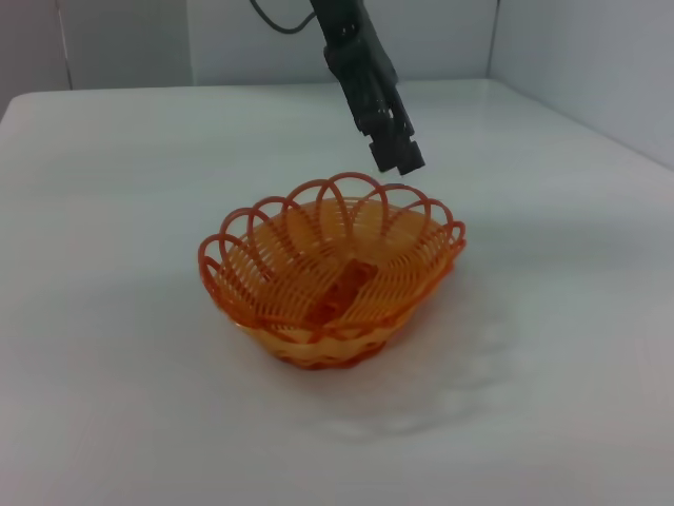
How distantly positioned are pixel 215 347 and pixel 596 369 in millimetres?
197

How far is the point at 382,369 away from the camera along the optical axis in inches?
12.68

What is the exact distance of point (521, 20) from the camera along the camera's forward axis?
823 millimetres

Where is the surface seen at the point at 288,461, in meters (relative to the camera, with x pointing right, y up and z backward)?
(-0.023, -0.086, -0.266)

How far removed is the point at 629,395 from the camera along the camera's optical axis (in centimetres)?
31.2

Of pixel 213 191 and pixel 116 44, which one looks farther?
pixel 116 44

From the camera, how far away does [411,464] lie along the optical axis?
0.268 m

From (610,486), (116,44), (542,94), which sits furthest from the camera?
(116,44)

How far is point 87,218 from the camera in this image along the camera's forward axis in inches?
18.04

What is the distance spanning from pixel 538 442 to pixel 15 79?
1.001 metres

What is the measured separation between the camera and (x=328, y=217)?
40.8cm

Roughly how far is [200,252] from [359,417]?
170mm

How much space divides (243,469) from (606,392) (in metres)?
0.178

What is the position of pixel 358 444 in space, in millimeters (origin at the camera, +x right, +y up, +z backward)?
(6, -82, -276)

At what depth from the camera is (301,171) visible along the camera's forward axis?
558mm

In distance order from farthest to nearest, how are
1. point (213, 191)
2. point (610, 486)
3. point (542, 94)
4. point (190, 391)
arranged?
1. point (542, 94)
2. point (213, 191)
3. point (190, 391)
4. point (610, 486)

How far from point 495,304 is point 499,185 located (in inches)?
7.71

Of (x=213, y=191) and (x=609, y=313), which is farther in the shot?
(x=213, y=191)

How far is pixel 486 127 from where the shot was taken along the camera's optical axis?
697mm

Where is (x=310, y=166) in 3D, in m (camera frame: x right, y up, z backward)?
(-0.030, 0.080, -0.572)

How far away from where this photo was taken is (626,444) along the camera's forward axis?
28.3 centimetres

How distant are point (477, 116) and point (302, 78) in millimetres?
247

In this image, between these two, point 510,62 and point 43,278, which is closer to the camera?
point 43,278
